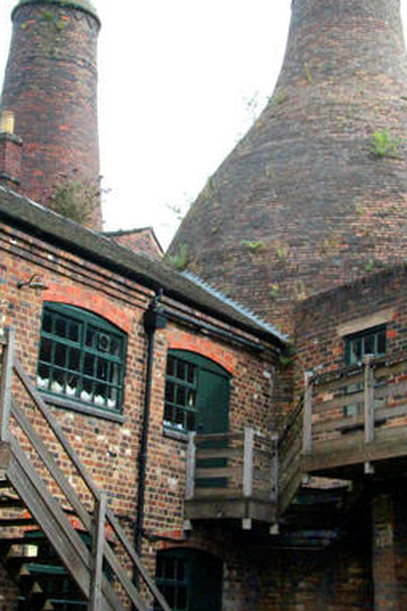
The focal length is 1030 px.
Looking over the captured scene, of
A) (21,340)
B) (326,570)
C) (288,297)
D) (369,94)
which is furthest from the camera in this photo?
(369,94)

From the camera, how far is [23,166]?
26.1 meters

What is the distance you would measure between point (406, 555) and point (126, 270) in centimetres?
573

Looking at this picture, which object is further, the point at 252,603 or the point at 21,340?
the point at 252,603

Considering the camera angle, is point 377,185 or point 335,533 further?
point 377,185

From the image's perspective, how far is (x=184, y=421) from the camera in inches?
644

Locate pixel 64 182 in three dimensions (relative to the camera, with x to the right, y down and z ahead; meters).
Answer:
(-3.56, -3.15, 26.20)

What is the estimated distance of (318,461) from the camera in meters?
14.0

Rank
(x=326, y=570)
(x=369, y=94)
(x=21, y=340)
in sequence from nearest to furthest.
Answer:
(x=21, y=340), (x=326, y=570), (x=369, y=94)

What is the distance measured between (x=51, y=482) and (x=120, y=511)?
1358 millimetres

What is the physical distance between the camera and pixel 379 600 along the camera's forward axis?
1443 centimetres

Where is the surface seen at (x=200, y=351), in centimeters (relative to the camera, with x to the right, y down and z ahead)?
(-5, 75, 1671)

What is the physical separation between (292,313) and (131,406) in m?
4.70

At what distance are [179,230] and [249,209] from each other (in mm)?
2245

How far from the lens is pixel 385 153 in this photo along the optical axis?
2141 centimetres

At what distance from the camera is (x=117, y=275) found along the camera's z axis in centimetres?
1515

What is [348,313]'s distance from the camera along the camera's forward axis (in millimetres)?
17089

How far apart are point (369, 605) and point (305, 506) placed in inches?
80.5

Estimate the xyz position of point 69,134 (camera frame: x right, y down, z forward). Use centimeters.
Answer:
(-353, -450, 2693)

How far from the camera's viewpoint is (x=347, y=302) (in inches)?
676

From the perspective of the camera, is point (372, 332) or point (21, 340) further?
point (372, 332)

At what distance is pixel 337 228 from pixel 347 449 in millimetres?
7376

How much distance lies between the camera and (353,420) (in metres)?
13.7
